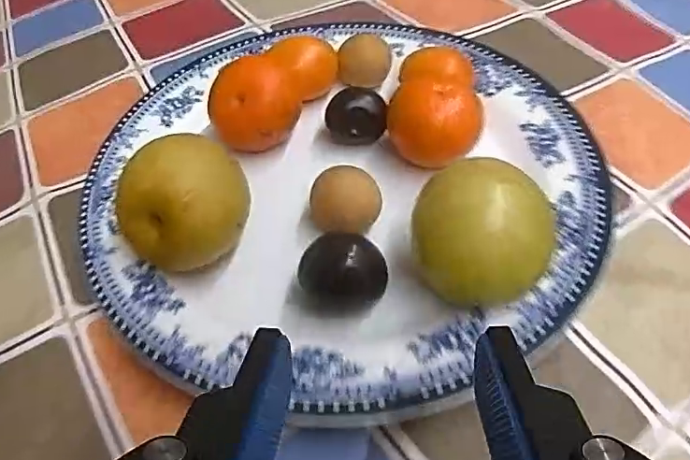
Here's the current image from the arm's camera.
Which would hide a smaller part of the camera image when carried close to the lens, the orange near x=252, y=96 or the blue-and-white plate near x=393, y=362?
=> The orange
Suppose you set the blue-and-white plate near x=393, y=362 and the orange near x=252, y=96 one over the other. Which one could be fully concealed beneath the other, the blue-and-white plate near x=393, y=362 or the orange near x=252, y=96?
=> The orange
